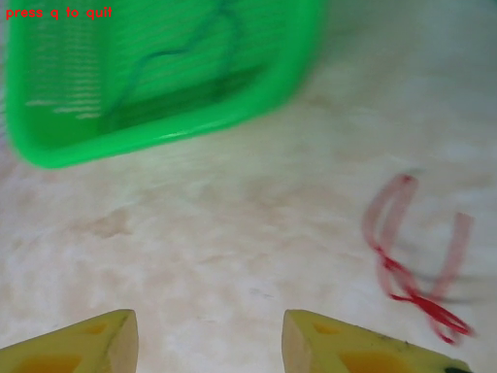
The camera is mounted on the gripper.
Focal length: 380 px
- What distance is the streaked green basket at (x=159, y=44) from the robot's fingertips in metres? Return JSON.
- {"value_m": 0.327}
